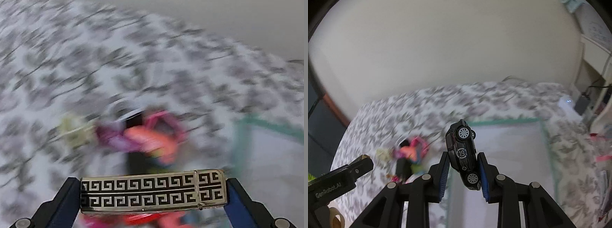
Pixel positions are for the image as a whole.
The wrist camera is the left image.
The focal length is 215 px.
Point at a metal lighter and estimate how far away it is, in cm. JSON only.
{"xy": [153, 192], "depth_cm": 10.9}
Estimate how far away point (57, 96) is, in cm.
33.7
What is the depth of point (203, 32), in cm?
44.7
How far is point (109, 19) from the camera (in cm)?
44.5
